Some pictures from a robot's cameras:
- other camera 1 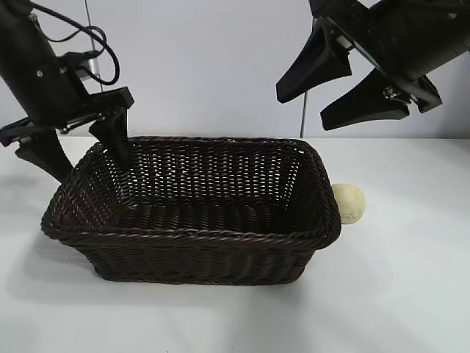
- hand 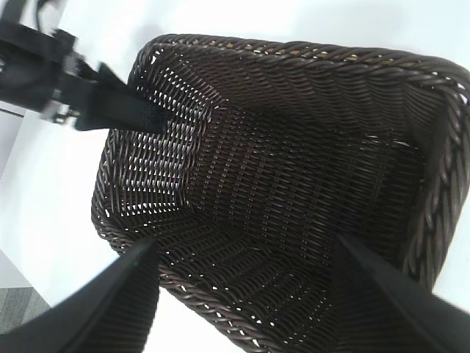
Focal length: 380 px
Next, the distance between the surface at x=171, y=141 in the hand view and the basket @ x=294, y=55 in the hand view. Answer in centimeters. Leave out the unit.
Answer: 18.2
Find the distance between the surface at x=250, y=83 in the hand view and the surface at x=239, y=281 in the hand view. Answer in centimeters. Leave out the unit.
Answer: 16.2
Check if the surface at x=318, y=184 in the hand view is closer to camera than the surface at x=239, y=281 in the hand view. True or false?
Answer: false
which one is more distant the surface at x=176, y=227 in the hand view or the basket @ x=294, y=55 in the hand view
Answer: surface at x=176, y=227 in the hand view
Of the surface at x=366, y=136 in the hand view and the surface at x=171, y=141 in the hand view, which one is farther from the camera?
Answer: surface at x=171, y=141 in the hand view
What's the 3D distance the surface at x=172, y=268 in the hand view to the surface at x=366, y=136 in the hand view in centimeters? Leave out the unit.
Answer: 19.0
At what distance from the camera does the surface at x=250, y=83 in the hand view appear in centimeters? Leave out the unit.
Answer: 32.1
